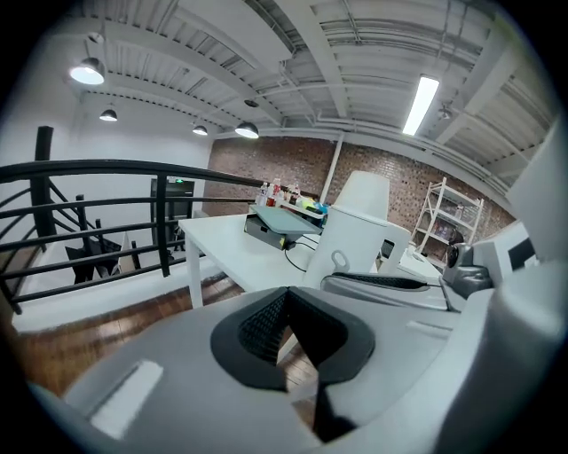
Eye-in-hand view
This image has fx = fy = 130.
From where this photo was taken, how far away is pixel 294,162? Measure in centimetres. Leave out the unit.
347.2
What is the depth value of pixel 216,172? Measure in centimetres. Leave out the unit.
96.6
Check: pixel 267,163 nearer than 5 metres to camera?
yes
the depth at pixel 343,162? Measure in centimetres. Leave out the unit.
281.9
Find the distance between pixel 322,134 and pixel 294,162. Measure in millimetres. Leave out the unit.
1050
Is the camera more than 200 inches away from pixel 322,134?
no
